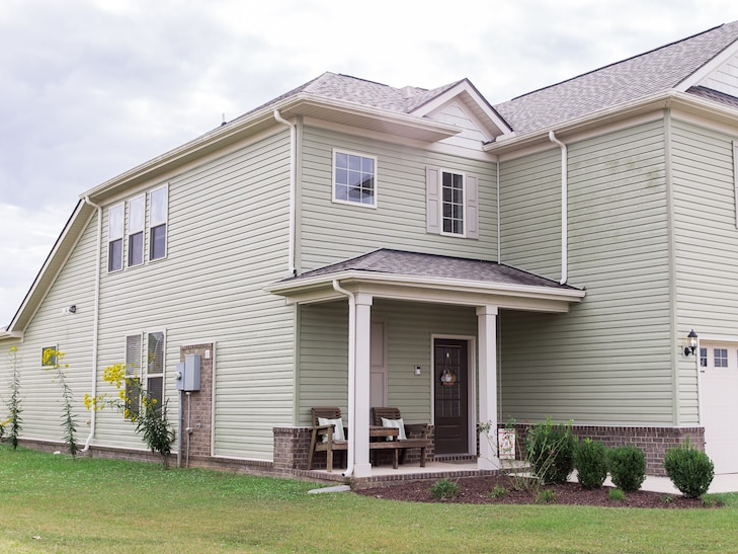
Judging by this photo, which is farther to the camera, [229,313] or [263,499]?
[229,313]

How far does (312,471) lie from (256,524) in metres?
4.00

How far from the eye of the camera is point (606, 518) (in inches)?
382

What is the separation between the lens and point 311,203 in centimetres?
1469

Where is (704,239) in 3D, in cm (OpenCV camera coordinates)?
(532, -60, 1436)

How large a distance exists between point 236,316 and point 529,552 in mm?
8749

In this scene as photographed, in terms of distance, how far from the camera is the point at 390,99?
16350 millimetres

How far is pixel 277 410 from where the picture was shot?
1441 centimetres

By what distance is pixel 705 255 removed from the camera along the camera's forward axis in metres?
14.3

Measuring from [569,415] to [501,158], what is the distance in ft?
16.3

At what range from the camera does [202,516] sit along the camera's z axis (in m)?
10.4

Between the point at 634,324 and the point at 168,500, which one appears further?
the point at 634,324

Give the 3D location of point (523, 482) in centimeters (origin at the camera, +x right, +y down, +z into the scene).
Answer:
(206, 273, 1209)

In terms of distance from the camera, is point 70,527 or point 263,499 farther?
point 263,499

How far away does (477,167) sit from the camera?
1685cm

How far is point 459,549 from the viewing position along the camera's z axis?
819 cm

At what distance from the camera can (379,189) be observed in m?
15.6

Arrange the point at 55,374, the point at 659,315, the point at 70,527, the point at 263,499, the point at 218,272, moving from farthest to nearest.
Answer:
the point at 55,374 > the point at 218,272 > the point at 659,315 > the point at 263,499 > the point at 70,527

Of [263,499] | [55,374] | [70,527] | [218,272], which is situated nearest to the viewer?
[70,527]

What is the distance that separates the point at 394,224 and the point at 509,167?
271 cm

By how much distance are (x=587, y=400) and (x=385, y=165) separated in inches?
204

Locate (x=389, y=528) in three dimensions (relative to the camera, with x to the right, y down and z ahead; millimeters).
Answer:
(207, 2562, 9349)

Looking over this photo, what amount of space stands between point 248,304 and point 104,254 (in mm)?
6374
